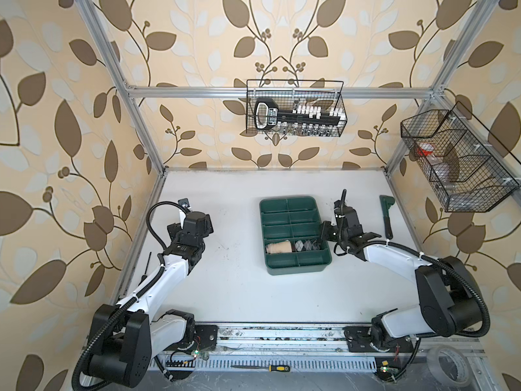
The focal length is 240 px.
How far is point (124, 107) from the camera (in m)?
0.96
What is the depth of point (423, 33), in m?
0.79
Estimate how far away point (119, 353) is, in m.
0.41
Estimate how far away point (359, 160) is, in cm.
121.2
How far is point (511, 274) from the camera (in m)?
0.66
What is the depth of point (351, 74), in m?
0.89
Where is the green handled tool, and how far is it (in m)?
(386, 201), 1.081 m
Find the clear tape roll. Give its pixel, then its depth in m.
(449, 366), 0.709 m
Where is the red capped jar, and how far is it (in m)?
(425, 149), 0.820 m
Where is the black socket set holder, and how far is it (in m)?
(267, 114), 0.849 m
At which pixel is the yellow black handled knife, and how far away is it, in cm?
(279, 368), 69.7 cm
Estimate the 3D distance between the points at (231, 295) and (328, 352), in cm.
62.3
